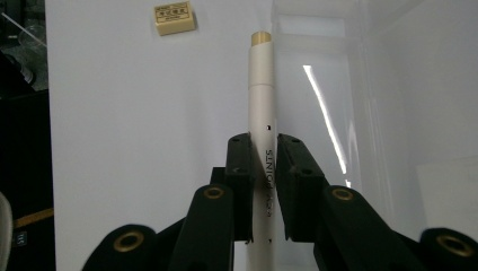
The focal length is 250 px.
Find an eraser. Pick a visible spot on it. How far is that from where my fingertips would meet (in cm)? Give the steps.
Where the fingertips would meet: at (258, 149), depth ≈ 11.2 cm
Eraser: at (173, 14), depth ≈ 21.0 cm
Forward = object depth − fingertip depth = 21.0 − 11.2 = 9.8 cm
Right of the fingertips ≈ -6.5 cm
Down from the fingertips ≈ -11.1 cm
Straight-line distance = √(forward² + right² + down²) = √(9.8² + (-6.5)² + (-11.1)²) = 16.2 cm
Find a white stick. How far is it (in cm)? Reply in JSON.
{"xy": [37, 40], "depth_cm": 101.4}
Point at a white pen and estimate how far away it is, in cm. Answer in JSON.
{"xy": [260, 95], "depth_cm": 9.2}
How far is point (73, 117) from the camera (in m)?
0.19
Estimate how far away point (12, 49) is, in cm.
100.9
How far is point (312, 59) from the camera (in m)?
0.21
